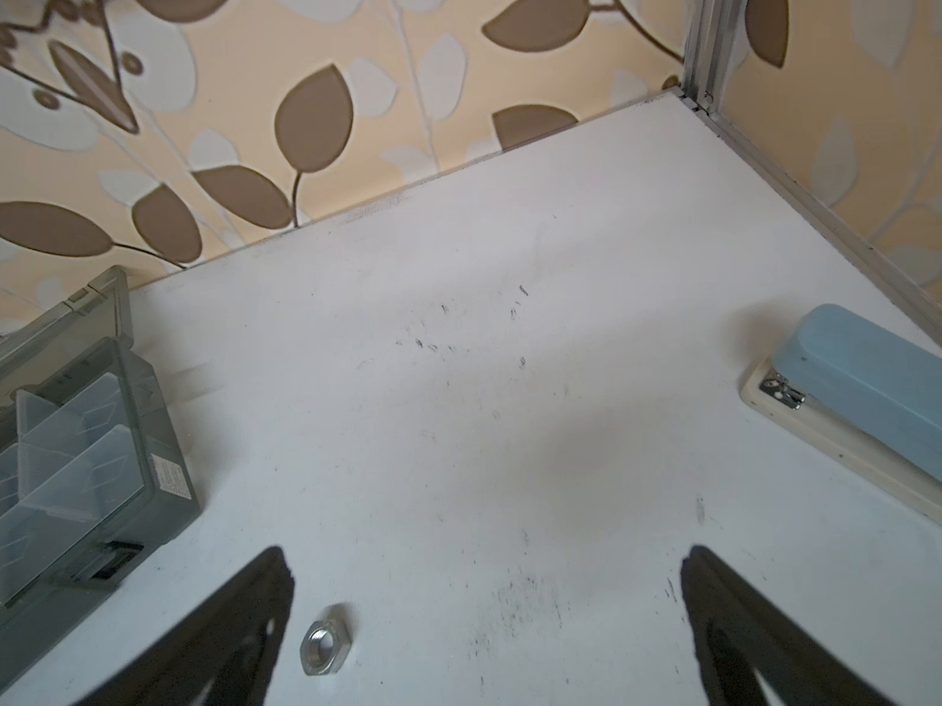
Tell me the sideways offset of the pale blue stapler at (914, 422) relative to the end effector.

right: 19.3 cm

The gripper needs to line up with the silver nut; what side-to-side move does that take?

left: 9.4 cm

Tell me the up/down offset of the silver nut relative to the end effector's line of sight in the wrist image.

down: 16.5 cm

Need depth of the silver nut from the camera.

23.5 cm

